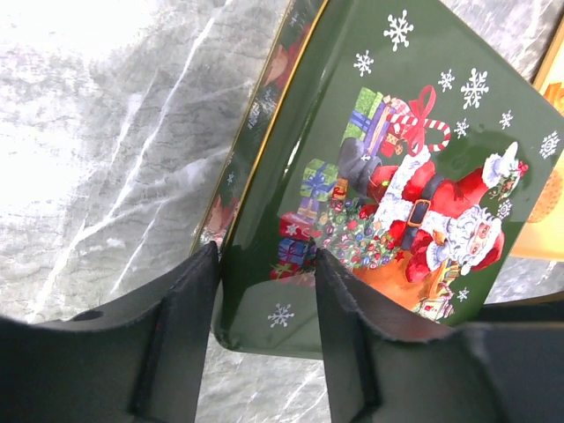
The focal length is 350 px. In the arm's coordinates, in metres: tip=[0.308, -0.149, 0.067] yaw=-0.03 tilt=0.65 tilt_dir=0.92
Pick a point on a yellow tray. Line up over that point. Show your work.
Yellow tray: pixel (541, 238)
Going straight down, the gripper lands at: (267, 254)
Gap right in the image ≈ 0.306 m
Gap up in the image ≈ -0.069 m (measured parallel to the ground, though from here the point appears above the landing spot)
Image right, in the arm's axes = (cos(yaw), sin(yaw)) = (cos(-0.03), sin(-0.03)) = (1.000, -0.030)
Image up, in the arm's axes = (-sin(yaw), cos(yaw)) = (0.030, 1.000)
Move = gap right · image right + gap up · image up = 0.306 · (1.000, -0.030) + (-0.069) · (0.030, 1.000) = (0.304, -0.078) m
New position = tip + move = (0.308, -0.149) + (0.304, -0.078) = (0.612, -0.227) m
Distance to move = √(0.304² + (-0.078)²) = 0.314 m
Lined up before the move (within 0.02 m)? 0.314 ≥ 0.02, so no
